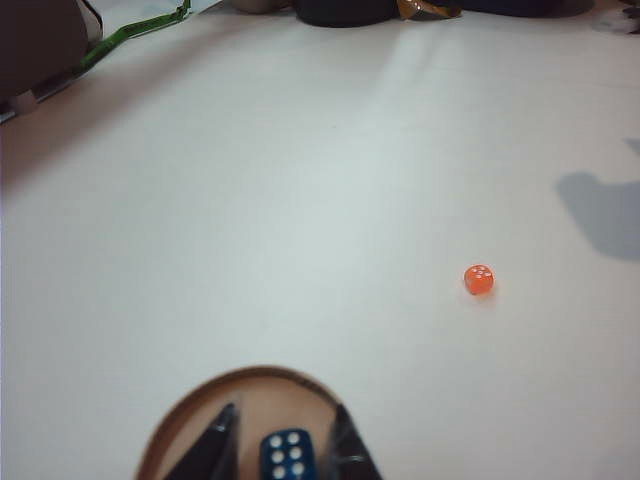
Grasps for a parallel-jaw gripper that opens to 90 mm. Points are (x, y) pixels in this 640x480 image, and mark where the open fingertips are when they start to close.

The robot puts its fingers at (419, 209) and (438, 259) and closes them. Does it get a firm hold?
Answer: No

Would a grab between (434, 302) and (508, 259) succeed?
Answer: Yes

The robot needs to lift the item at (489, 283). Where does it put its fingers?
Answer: [[443, 274], [513, 292]]

